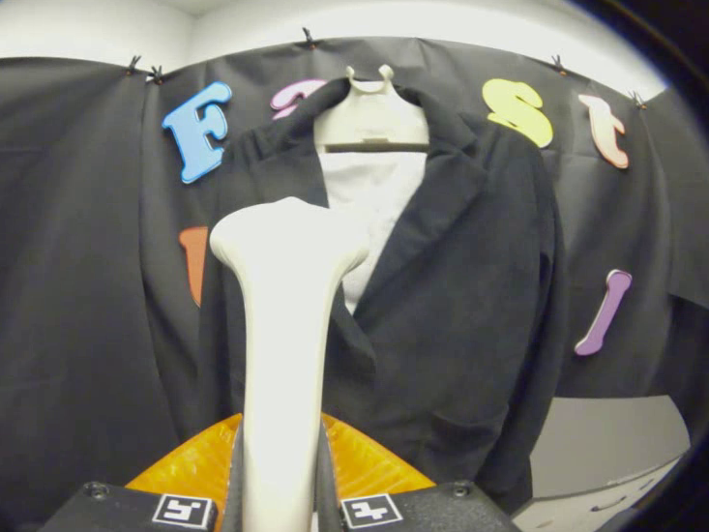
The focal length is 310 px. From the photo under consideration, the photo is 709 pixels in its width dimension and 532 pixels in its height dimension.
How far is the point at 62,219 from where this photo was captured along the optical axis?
499mm

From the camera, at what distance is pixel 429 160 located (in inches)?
12.20

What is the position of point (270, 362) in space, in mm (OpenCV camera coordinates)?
(-33, 44, 117)

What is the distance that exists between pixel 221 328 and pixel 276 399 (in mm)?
294

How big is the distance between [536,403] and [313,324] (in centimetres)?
34.1

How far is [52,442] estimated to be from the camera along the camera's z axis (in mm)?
396

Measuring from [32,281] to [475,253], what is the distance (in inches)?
34.09

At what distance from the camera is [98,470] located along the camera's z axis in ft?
1.688

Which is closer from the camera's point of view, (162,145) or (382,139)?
(382,139)

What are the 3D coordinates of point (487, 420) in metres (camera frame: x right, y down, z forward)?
(0.153, 0.177, 0.269)

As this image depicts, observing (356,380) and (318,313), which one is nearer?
(318,313)

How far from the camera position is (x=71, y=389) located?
50.6 centimetres

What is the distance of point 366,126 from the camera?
332mm

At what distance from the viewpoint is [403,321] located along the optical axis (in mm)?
300

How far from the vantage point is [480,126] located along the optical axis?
12.70 inches

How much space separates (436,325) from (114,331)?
85.5 cm

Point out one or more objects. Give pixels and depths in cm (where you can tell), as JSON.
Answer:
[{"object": "garment steamer", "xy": [283, 347], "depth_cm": 12.1}, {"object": "white hanger", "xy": [374, 120]}]

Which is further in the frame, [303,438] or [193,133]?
[193,133]
